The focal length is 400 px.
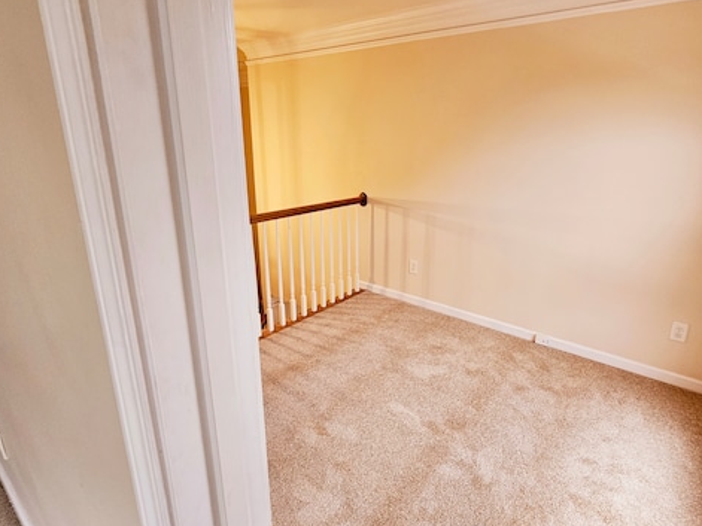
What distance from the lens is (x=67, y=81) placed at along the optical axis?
1.16ft

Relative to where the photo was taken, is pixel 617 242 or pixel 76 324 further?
pixel 617 242

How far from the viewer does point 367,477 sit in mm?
1751

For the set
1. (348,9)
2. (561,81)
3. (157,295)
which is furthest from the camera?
(348,9)

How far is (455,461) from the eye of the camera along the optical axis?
5.92 ft

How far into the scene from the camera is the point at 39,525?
1407 millimetres

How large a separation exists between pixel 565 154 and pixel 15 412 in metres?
2.71

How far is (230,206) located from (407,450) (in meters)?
1.74

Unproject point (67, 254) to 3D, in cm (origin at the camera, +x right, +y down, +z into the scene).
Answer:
(-35, -1, 52)

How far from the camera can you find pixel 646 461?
1.74 metres

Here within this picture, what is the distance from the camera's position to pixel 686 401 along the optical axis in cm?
208

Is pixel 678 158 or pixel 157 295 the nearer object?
pixel 157 295

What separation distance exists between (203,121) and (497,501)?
1.79 metres

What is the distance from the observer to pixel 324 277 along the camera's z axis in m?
3.39

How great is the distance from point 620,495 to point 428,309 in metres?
1.84

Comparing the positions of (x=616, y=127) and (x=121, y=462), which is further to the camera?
(x=616, y=127)

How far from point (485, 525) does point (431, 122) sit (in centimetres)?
243

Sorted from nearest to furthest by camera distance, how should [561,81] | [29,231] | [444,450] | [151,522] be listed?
[151,522] < [29,231] < [444,450] < [561,81]

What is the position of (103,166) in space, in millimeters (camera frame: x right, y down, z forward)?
(-222, -90, 378)

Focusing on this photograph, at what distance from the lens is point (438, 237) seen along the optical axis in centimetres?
306

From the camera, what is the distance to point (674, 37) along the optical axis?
71.6 inches

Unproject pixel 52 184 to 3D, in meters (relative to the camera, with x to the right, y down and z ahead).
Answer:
(-0.35, -0.10, 0.50)

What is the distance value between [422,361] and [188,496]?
2.18m
